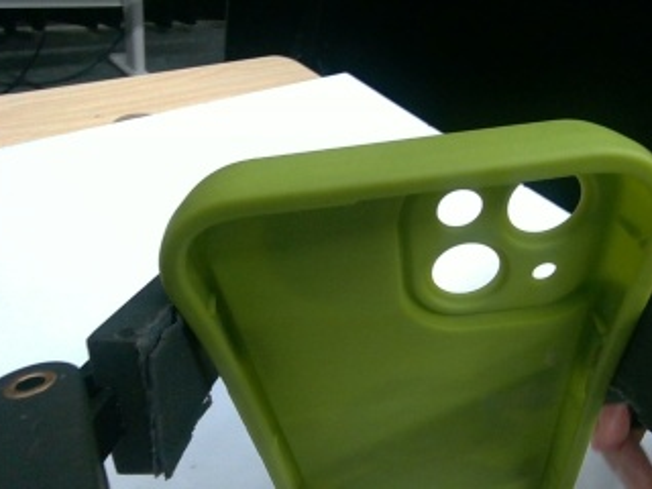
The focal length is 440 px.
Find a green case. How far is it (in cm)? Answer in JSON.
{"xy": [408, 384], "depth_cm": 8.7}
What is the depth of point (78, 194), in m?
0.27
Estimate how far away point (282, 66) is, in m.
0.55
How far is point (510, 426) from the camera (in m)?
0.10
